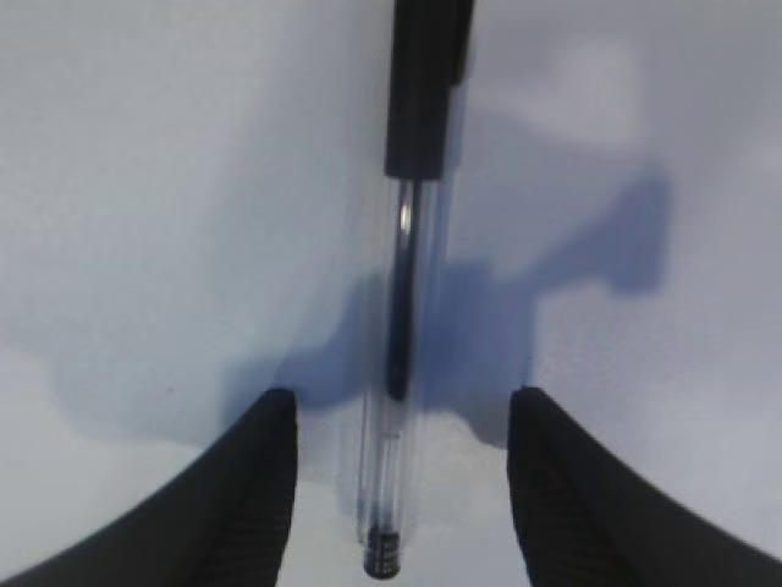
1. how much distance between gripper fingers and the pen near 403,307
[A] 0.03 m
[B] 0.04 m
A
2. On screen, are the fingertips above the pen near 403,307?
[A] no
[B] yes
A
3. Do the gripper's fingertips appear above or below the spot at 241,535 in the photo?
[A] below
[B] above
B
